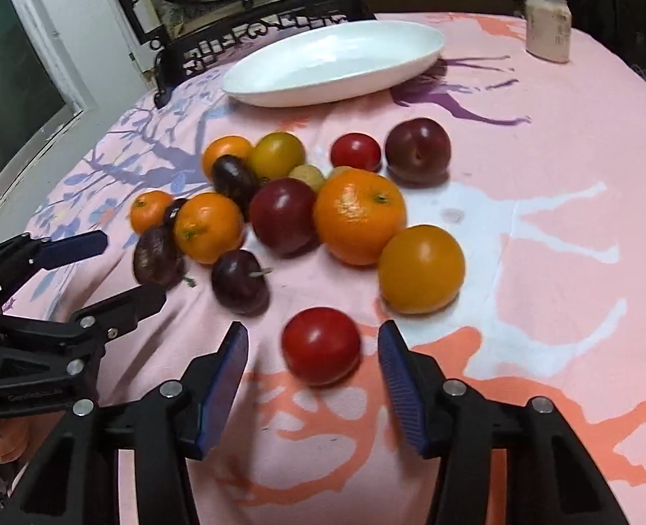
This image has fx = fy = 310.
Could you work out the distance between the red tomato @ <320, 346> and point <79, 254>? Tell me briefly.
Somewhere around 181mm.
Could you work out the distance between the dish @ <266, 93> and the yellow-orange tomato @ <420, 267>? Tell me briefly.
Somewhere around 203mm.
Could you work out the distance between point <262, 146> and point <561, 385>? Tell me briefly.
Somewhere around 210mm.
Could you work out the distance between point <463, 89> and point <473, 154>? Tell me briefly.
Somewhere around 105mm.
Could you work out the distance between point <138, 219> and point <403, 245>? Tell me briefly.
Somewhere around 181mm.
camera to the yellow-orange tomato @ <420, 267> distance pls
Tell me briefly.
About 115mm.
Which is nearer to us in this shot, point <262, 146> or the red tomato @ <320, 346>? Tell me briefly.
That would be the red tomato @ <320, 346>.
